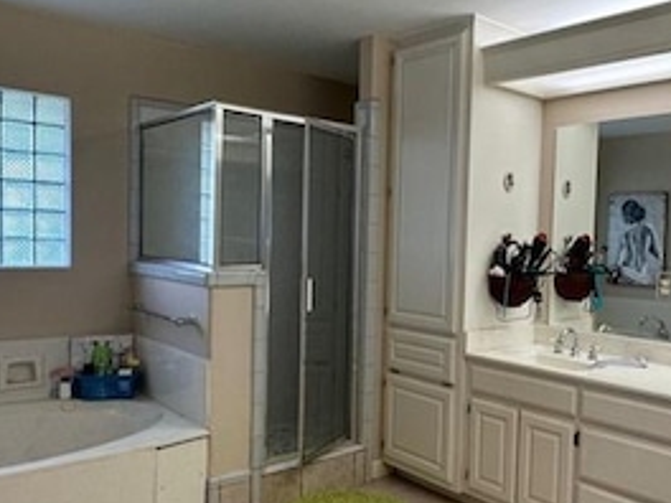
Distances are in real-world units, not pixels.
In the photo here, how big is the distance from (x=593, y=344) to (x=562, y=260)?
457mm

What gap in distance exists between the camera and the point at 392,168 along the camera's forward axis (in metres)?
3.47

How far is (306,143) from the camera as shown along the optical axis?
3.41m

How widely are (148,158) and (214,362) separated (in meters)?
1.32

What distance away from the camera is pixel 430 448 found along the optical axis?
3336 mm

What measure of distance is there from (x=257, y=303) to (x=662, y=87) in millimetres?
2291

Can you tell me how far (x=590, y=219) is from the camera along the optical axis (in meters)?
3.16

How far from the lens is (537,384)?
9.30 ft

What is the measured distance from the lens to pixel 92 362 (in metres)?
3.68

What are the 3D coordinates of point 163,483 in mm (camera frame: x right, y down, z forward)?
(-714, 997, 3046)

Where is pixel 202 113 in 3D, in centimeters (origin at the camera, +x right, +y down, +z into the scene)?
(-65, -72, 324)

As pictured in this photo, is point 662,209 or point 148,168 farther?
point 148,168

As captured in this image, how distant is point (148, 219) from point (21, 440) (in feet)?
4.06

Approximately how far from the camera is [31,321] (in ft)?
11.8

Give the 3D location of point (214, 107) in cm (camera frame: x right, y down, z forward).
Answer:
(-56, -73, 312)

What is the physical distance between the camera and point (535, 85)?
3040 mm

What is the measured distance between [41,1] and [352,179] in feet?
5.86

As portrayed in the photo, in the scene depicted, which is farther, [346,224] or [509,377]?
[346,224]

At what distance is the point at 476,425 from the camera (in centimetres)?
312

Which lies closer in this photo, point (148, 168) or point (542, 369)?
point (542, 369)

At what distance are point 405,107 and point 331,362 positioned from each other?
1476mm
